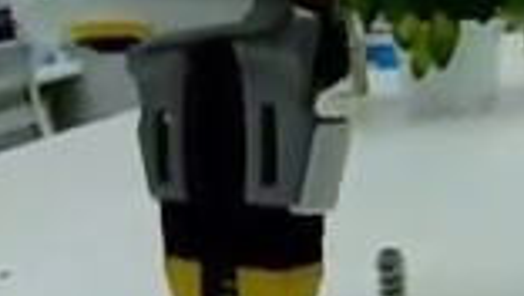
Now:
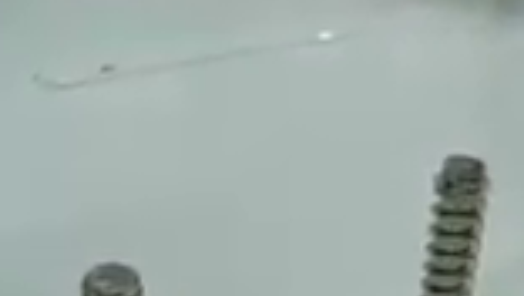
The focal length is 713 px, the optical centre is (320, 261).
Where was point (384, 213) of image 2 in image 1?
out of view
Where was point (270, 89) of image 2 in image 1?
[139, 268]
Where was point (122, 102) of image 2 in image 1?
out of view
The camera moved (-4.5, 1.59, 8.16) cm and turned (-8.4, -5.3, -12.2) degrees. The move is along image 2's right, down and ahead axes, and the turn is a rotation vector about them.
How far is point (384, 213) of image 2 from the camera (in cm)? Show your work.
Same point in image 1: out of view, so can't triangulate
Estimated depth ≈ 29.1 cm
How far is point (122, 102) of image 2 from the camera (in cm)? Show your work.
Same point in image 1: out of view, so can't triangulate
Estimated depth ≈ 41.5 cm
